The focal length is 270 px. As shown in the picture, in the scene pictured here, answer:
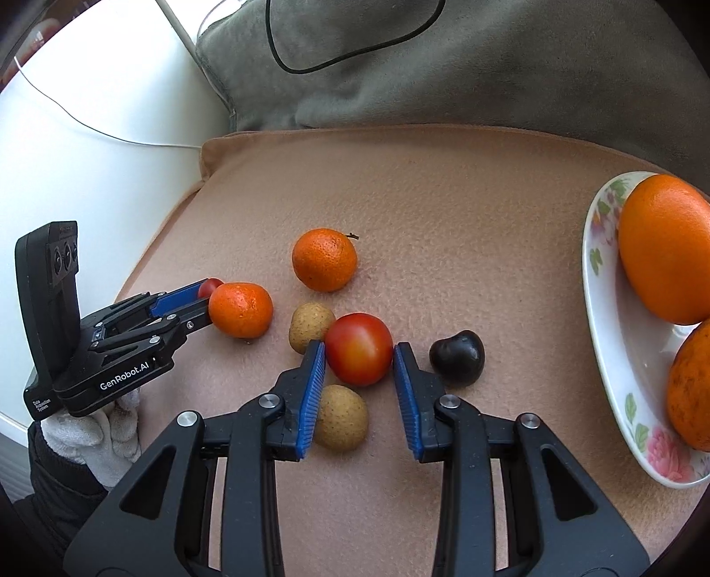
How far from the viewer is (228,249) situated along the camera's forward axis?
224mm

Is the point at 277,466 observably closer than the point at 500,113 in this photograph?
Yes

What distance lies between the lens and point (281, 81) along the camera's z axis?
24.0 centimetres

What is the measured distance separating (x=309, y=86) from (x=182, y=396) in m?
0.304

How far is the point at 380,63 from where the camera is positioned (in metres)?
0.168

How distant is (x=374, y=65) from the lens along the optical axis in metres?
0.173

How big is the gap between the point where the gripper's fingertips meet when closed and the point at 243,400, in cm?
7.6

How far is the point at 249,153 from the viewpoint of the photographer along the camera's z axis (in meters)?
0.310

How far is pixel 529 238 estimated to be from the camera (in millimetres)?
131

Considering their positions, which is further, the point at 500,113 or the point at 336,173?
the point at 336,173

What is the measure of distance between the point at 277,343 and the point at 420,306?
85 mm

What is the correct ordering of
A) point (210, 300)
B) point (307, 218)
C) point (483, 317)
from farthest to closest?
point (307, 218) > point (210, 300) > point (483, 317)

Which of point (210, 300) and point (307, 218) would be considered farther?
point (307, 218)

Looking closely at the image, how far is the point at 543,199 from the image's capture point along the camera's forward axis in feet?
0.454

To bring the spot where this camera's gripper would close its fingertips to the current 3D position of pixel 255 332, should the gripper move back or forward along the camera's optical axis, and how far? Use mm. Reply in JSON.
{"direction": "forward", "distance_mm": 25}

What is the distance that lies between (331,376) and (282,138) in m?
0.280

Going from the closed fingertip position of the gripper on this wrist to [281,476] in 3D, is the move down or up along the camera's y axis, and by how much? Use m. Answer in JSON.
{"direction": "down", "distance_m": 0.061}

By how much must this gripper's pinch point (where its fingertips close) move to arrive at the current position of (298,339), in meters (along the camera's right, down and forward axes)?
(-0.030, -0.007, 0.002)

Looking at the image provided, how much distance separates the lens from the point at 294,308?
16.4 centimetres

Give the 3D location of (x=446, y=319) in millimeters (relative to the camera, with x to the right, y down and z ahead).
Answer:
(44, 19, 127)

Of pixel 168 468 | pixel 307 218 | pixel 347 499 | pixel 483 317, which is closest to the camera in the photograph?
pixel 168 468

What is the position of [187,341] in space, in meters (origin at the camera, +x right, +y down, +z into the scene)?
(-0.133, 0.048, 0.181)

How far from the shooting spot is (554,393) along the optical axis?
89 mm

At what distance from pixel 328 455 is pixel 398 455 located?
0.109ft

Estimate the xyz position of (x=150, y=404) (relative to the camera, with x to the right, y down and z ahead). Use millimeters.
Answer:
(-170, 102, 160)

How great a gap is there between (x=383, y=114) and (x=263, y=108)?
0.181 m

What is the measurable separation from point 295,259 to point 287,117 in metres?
0.240
